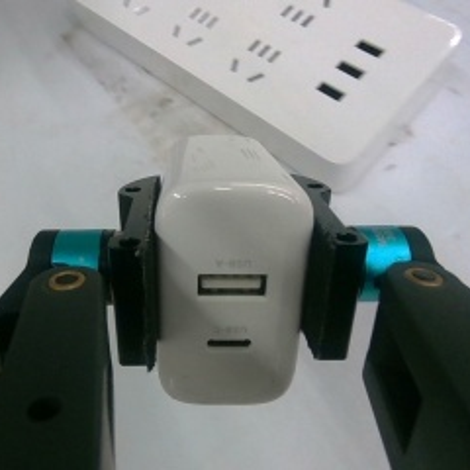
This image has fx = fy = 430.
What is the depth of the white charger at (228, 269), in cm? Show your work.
Real size: about 3.2 cm
Opposite edges: (159, 269), (304, 269)
Size in the image = 304 - 159 = 145 px
Distance = focal length * real size / size in the image = 430 * 3.2 / 145 = 9.5 cm
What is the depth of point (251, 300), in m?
0.094
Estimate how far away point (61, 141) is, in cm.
26.0
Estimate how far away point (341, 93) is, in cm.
19.1
